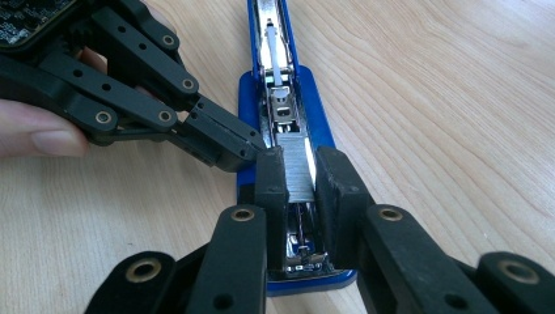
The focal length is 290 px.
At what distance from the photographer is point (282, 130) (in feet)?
0.43

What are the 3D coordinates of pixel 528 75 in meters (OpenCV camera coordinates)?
(0.168, -0.054, 0.189)

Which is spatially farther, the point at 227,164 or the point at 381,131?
the point at 381,131

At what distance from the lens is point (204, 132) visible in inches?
4.77

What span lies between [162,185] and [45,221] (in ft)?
0.21

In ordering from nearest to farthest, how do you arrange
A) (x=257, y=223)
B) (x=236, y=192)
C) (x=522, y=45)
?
(x=257, y=223) < (x=236, y=192) < (x=522, y=45)

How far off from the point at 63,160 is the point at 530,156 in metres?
0.27

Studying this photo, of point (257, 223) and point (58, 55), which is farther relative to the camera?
point (58, 55)

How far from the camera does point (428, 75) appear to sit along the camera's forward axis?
19.3 cm

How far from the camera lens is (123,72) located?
0.13 m

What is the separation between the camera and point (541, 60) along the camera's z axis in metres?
0.19

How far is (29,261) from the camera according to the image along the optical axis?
144 mm

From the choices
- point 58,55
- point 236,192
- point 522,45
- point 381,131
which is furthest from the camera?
point 522,45

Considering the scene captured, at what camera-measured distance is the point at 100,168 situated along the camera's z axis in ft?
0.56

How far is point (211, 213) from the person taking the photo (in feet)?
0.50

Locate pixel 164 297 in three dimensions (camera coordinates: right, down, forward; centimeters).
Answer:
(-2.0, 2.6, 5.1)

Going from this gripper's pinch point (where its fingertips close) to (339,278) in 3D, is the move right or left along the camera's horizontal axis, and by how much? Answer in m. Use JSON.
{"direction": "right", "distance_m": 0.019}

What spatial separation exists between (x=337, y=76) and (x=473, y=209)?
4.49 inches

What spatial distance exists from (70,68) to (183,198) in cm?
8.1

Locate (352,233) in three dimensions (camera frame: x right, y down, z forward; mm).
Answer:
(20, 20, 74)

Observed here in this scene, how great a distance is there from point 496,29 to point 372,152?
0.15 m

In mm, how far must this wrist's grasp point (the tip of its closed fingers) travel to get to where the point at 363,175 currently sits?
61

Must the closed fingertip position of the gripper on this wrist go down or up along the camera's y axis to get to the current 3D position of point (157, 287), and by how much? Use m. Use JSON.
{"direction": "down", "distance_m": 0.018}

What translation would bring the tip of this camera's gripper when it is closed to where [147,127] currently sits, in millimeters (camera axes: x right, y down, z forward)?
(-62, -18, 4)

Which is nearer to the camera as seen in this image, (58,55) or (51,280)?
(58,55)

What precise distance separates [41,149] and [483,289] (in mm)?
137

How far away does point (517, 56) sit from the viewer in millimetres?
197
